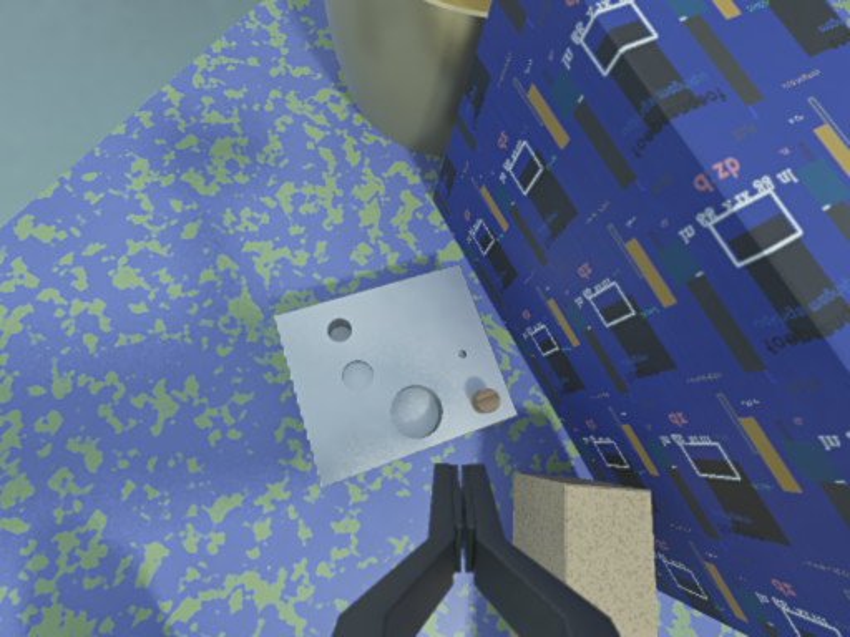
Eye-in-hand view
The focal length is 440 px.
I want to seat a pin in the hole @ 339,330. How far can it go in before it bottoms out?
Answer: 2 cm
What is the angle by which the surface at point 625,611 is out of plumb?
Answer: 90 degrees
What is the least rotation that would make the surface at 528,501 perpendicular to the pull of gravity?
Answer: 90 degrees
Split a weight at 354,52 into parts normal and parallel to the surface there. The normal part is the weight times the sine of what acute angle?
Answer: 6 degrees
